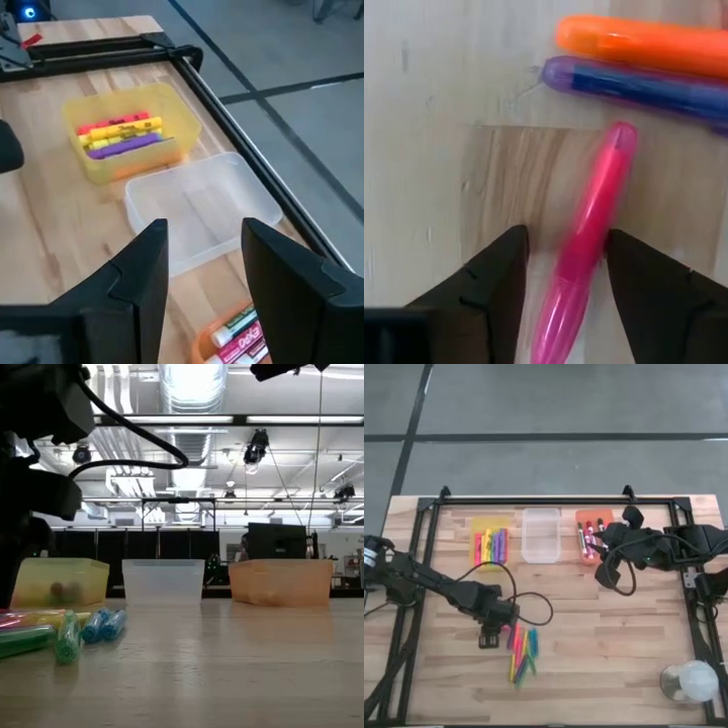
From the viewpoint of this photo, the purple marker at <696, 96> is 7.9 cm away.
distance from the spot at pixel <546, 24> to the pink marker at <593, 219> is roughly 5.0 cm
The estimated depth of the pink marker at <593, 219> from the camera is 8.8 cm.
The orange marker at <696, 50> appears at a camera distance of 7.9 cm.
